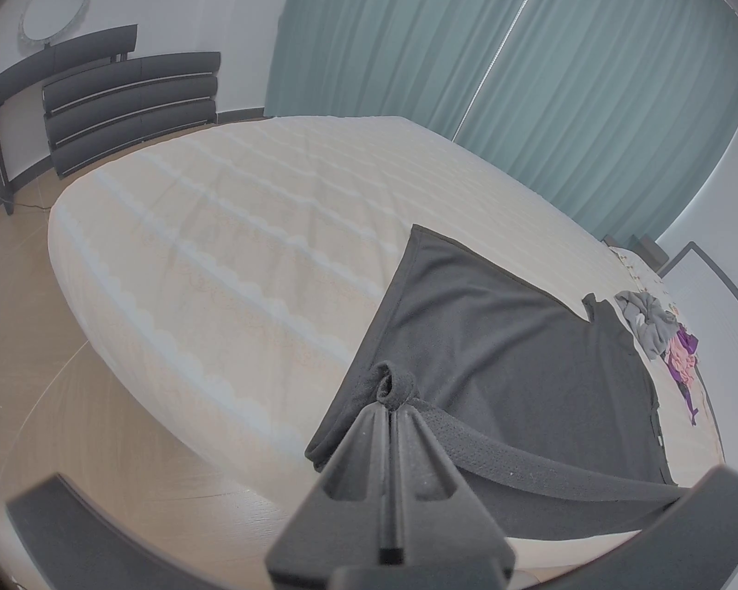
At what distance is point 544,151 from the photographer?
3.683 feet

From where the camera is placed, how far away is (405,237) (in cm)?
31.7

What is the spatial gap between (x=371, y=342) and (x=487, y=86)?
1692 mm

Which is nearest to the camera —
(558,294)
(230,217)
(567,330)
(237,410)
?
(237,410)

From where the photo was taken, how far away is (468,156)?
959mm

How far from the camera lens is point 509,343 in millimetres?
230

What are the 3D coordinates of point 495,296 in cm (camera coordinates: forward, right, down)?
(28.4, 16.3, 0.2)

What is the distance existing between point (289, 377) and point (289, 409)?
2.2 cm

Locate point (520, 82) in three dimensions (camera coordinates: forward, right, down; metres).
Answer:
(0.927, 0.869, -1.265)

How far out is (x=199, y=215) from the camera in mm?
227

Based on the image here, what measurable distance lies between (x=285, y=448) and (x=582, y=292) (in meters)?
0.624

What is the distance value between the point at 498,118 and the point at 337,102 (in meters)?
1.188

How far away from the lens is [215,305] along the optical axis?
17.7 centimetres

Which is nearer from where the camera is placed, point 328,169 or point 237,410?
point 237,410

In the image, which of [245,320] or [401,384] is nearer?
[401,384]

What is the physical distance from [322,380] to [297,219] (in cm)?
19.0

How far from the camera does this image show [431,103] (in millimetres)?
1239

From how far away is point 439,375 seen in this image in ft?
0.606

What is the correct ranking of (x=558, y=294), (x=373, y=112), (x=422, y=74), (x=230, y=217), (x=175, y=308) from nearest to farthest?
1. (x=175, y=308)
2. (x=230, y=217)
3. (x=558, y=294)
4. (x=422, y=74)
5. (x=373, y=112)

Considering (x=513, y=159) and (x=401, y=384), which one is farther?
(x=513, y=159)

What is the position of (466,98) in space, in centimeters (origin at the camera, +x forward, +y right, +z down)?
(113.4, 58.0, -122.6)

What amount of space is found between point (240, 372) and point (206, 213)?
188mm

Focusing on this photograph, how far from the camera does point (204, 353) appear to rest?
154 millimetres
